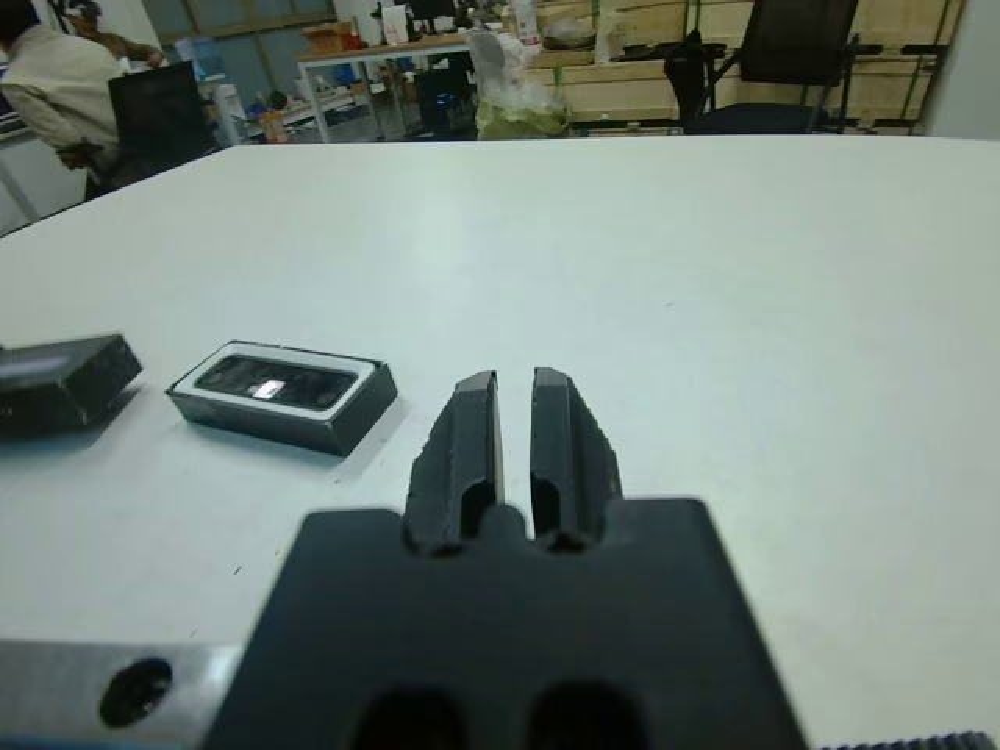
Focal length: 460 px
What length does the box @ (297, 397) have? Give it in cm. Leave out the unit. 10.9
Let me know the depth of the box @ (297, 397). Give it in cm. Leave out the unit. 22.1
